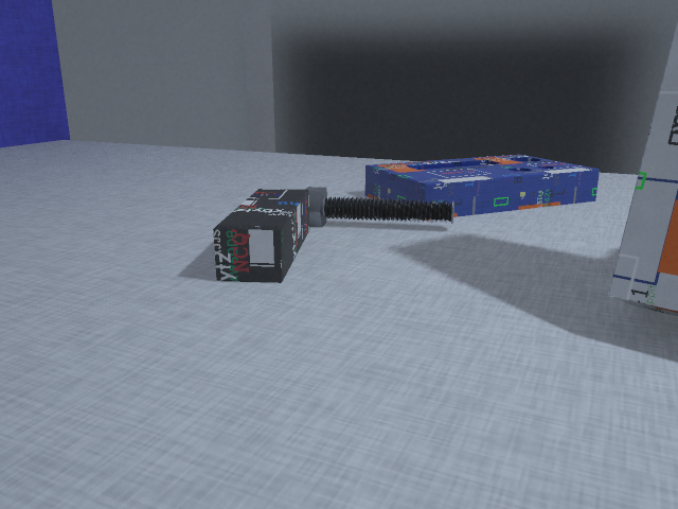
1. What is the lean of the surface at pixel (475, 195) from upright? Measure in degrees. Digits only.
0
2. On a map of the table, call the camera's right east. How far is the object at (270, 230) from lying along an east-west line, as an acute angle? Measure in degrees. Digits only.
85
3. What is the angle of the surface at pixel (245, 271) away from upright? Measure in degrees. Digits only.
0
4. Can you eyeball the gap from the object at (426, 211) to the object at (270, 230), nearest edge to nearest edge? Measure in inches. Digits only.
0.2
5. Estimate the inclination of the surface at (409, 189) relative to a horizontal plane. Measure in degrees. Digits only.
90
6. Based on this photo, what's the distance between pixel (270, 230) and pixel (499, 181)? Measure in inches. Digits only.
8.6
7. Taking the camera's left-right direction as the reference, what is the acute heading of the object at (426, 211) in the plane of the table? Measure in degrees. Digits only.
11
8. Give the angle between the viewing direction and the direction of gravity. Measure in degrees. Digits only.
73
